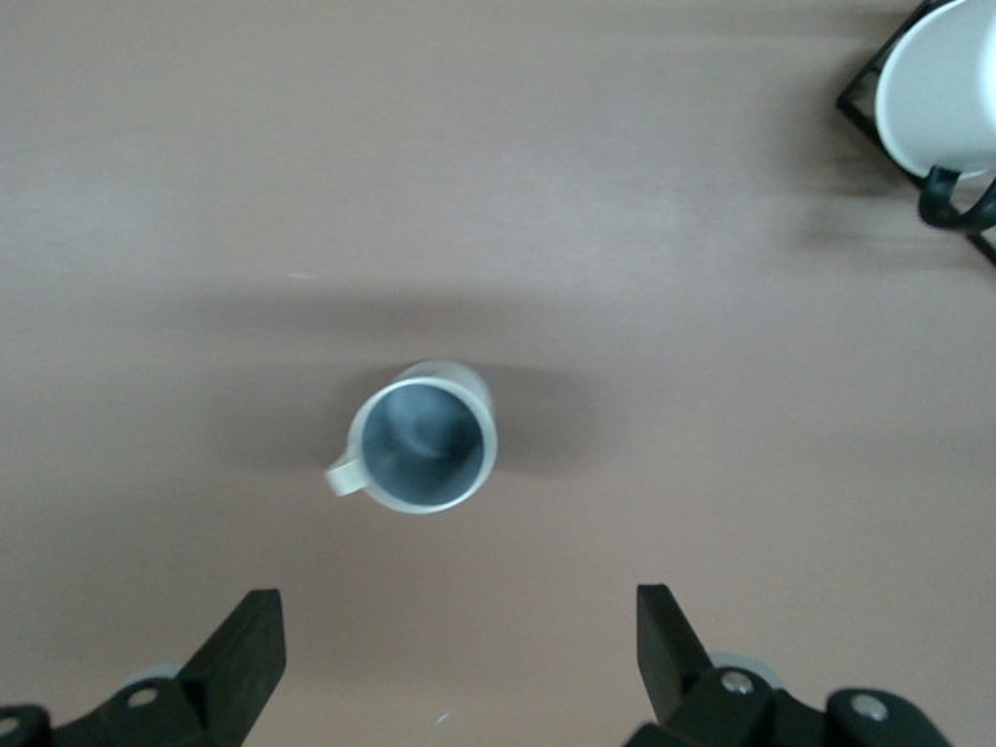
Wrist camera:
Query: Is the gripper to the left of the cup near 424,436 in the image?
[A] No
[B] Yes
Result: A
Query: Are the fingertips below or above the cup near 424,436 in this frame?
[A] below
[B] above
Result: A
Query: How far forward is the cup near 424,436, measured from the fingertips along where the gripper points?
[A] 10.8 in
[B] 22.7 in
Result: A
